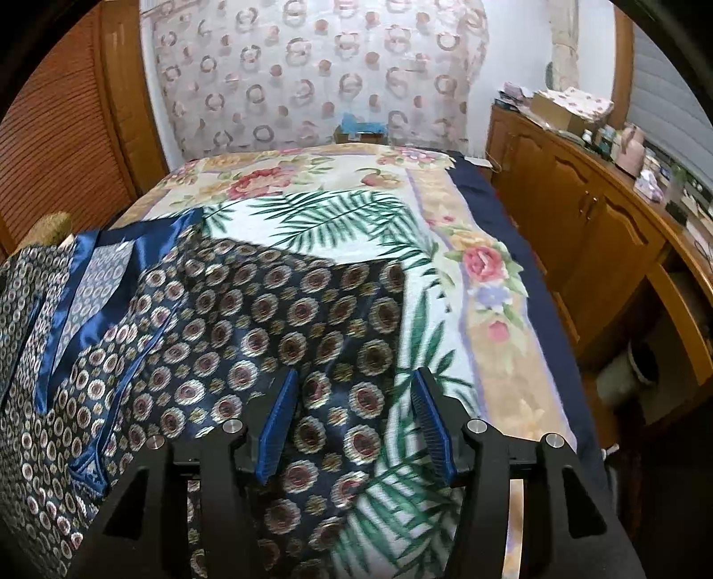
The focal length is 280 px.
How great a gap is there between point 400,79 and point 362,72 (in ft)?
0.77

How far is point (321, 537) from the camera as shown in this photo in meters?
0.08

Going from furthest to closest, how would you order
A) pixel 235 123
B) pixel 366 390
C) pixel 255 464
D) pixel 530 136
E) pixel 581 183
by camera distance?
pixel 235 123
pixel 530 136
pixel 581 183
pixel 366 390
pixel 255 464

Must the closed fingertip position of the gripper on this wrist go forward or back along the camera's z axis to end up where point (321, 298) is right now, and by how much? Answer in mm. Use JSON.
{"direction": "forward", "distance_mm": 26}

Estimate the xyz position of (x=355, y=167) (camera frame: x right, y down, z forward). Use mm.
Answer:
(-3, -526, 969)

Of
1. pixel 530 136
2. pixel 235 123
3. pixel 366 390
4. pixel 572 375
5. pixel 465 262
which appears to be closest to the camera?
pixel 366 390

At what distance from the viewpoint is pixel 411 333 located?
0.16 meters

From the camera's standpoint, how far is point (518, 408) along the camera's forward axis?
1.246 ft

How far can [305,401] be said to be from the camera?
11.8 cm

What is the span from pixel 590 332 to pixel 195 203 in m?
1.59

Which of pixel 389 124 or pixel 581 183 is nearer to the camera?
pixel 581 183

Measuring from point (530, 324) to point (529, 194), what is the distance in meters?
1.10

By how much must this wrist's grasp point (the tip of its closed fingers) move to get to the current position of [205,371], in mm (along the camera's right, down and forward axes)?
(-83, -2, 4)

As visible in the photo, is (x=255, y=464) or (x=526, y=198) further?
(x=526, y=198)

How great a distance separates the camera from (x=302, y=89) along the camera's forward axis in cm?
133.8

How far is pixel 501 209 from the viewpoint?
799 millimetres

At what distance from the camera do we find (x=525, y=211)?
126.4cm

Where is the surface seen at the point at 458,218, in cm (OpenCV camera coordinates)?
(29.2, -25.3, 73.9)

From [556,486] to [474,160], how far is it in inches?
77.77

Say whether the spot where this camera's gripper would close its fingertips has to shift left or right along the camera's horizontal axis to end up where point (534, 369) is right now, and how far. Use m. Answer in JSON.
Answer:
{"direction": "right", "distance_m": 0.320}

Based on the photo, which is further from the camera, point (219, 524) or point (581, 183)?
point (581, 183)

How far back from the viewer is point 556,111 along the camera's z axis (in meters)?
0.84

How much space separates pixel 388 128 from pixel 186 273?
177.7 cm

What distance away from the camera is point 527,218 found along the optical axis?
1.26 meters

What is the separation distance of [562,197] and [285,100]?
5.443 ft

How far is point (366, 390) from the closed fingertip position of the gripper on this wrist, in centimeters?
0.8

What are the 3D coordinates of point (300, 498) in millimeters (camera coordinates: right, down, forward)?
(-22, 76, 91)
